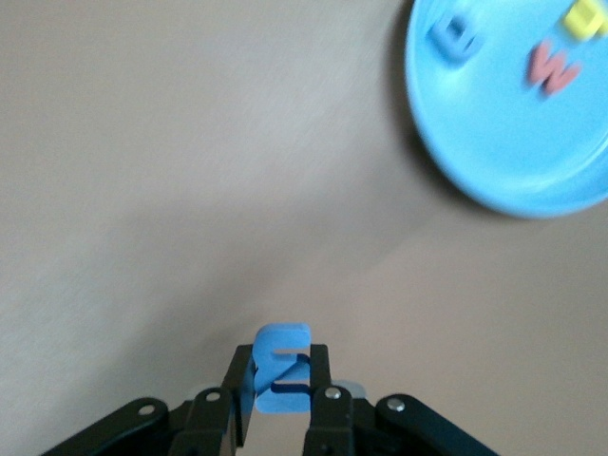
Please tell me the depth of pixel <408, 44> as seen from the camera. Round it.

22 centimeters

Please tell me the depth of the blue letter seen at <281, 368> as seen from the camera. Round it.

15 centimeters

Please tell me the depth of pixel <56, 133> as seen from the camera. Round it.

22 centimeters

